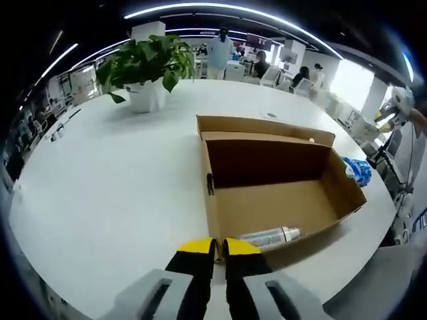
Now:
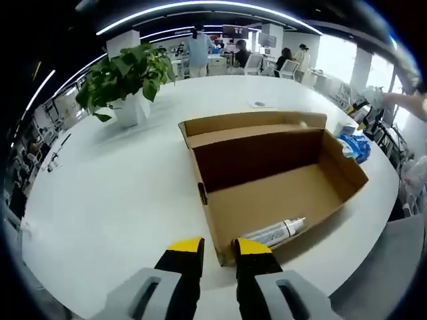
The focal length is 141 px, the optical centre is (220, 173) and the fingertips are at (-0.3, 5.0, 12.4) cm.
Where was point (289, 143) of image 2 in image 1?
[296, 154]
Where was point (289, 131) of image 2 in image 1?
[298, 143]
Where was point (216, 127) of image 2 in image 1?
[229, 127]
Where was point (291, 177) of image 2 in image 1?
[294, 188]
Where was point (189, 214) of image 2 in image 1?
[191, 210]
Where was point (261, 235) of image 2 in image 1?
[258, 237]
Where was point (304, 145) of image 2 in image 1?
[310, 160]
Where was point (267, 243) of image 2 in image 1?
[263, 246]
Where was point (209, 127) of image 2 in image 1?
[222, 126]
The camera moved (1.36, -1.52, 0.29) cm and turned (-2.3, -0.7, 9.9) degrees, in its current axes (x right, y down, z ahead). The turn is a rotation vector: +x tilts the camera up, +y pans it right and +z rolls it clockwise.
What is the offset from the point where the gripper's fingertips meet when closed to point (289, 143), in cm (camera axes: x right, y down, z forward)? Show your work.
Same point in image 1: (296, 154)
Lens distortion: too large to triangulate
Estimated depth ≈ 24.1 cm
Right of the camera ≈ 13.2 cm
Down from the camera ≈ -5.8 cm
From the fingertips = (right, down, depth) − fingertips = (13.2, -5.8, 24.1) − (-0.3, 5.0, 12.4) = (13.5, -10.8, 11.7) cm
Between the fingers? no
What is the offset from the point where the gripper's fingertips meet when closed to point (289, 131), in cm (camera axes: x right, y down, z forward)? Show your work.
Same point in image 1: (298, 143)
Lens distortion: too large to triangulate
Estimated depth ≈ 22.2 cm
Right of the camera ≈ 12.5 cm
Down from the camera ≈ -7.5 cm
From the fingertips = (right, down, depth) − fingertips = (12.5, -7.5, 22.2) − (-0.3, 5.0, 12.4) = (12.8, -12.5, 9.8) cm
Between the fingers? no
